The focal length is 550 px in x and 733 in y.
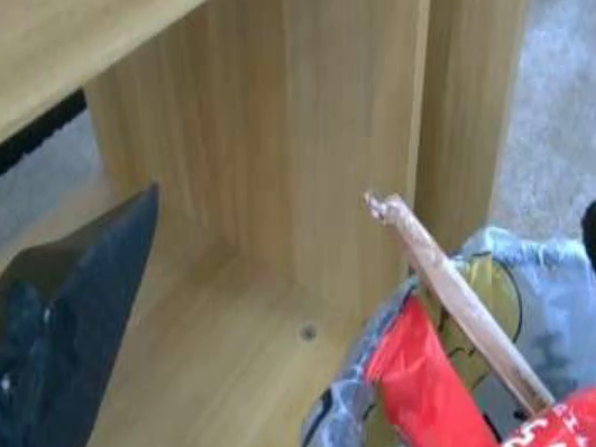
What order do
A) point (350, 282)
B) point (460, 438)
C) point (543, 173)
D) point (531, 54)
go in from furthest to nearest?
point (531, 54), point (543, 173), point (350, 282), point (460, 438)

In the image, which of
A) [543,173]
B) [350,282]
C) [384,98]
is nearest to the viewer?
[384,98]

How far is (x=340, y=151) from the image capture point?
0.430 metres

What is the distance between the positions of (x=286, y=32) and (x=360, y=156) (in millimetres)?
89

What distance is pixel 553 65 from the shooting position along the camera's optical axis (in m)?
1.037

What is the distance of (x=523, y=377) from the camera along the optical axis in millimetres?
278

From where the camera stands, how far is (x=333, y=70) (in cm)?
39.7

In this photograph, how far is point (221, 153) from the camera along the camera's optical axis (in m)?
0.520

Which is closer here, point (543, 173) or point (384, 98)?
point (384, 98)

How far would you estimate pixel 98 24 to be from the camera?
0.148 m

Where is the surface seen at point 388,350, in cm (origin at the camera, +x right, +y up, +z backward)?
(4.6, -4.8, -27.3)

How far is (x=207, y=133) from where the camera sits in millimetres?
519

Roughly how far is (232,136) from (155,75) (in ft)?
0.312

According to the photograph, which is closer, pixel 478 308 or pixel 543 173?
pixel 478 308

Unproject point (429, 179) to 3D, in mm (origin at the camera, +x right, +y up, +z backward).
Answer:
(126, 32, -520)

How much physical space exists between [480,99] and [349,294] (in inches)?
6.72

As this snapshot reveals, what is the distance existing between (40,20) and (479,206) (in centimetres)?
43.4

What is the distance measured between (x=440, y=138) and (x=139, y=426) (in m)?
0.317

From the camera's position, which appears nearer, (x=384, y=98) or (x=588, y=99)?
(x=384, y=98)

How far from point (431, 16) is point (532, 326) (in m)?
0.225

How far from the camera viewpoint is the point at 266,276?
1.772 feet

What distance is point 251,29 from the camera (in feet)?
1.408

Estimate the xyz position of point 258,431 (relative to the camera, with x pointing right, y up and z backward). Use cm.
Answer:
(-3.1, -12.4, -43.7)
